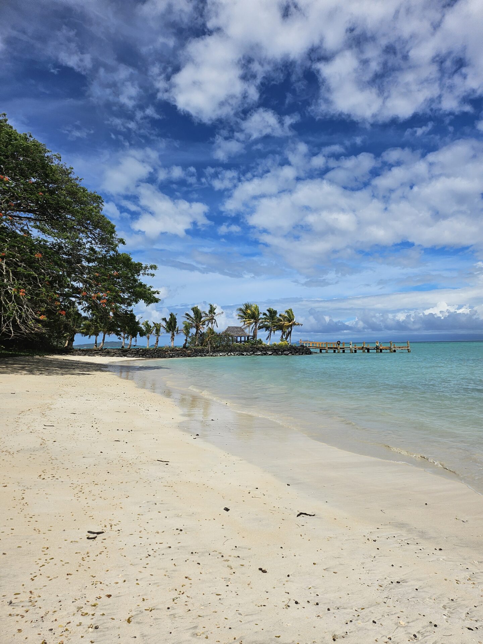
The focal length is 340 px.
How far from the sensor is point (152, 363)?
45.4 m

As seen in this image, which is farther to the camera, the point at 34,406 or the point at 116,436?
the point at 34,406

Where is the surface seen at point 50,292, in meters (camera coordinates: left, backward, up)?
(9.93, -17.88, 1.53)

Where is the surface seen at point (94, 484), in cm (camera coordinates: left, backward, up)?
(196, -458, -216)

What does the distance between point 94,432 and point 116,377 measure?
15223mm

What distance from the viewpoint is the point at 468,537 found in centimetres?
396

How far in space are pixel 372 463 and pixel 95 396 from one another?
9520mm

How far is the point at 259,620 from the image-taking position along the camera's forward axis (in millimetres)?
2453

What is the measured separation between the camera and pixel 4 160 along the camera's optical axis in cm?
1817

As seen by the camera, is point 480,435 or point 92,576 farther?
point 480,435

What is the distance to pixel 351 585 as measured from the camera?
9.51 ft

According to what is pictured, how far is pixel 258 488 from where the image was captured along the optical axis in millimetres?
4996

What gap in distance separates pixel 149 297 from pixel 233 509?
22.7m

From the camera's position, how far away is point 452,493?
5289 millimetres

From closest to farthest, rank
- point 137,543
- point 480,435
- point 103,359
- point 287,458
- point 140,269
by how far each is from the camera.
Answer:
point 137,543
point 287,458
point 480,435
point 140,269
point 103,359

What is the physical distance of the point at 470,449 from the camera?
25.5 feet

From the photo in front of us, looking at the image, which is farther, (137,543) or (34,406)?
(34,406)

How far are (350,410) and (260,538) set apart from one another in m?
9.77

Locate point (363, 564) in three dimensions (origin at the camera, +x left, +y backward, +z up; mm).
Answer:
(-1150, -3246, -2295)

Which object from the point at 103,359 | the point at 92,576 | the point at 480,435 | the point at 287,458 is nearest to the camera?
the point at 92,576

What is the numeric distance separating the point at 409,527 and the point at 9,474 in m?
5.11

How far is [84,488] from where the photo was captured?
439cm

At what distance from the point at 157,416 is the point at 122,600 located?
7.54m
